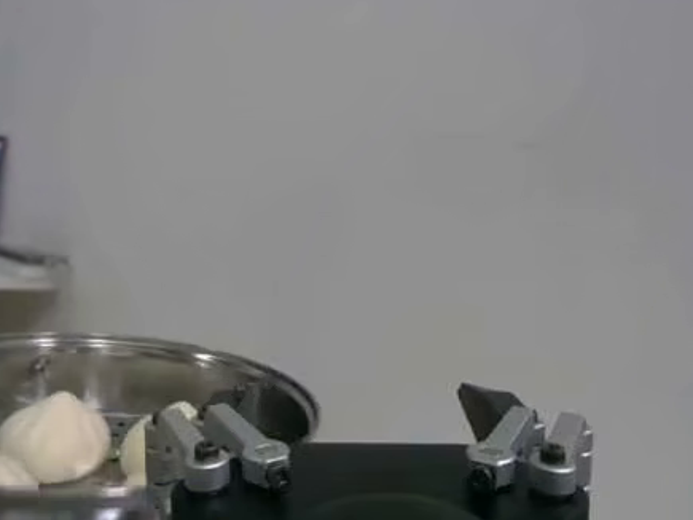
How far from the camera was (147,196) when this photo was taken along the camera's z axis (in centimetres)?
79.0

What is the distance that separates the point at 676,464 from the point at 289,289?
1.459ft

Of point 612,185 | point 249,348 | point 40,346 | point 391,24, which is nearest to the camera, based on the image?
point 40,346

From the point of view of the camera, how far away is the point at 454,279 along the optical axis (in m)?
0.56

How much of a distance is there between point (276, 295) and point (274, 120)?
0.23 meters

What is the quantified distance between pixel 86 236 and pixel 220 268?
297mm

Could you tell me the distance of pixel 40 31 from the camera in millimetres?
904

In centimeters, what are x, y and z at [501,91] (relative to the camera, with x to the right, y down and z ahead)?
(16.0, -17.5, 54.7)

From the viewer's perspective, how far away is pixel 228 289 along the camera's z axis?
708 millimetres

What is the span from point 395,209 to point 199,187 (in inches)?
12.08

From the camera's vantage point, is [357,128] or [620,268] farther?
[357,128]

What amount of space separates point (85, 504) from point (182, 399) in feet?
0.89

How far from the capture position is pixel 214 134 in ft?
2.39

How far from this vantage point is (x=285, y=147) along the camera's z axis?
26.34 inches

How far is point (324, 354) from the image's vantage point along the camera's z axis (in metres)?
0.64

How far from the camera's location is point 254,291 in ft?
2.25

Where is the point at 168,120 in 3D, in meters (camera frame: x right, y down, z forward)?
(-0.266, -0.207, 0.772)

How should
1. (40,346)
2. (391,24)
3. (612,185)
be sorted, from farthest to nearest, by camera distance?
(391,24)
(612,185)
(40,346)

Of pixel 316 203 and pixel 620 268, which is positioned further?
pixel 316 203

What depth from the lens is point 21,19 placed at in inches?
36.41

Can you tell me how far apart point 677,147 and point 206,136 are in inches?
22.32

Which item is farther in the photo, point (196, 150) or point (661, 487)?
point (196, 150)

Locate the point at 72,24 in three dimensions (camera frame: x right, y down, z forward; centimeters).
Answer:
(-46.3, -39.6, 87.2)
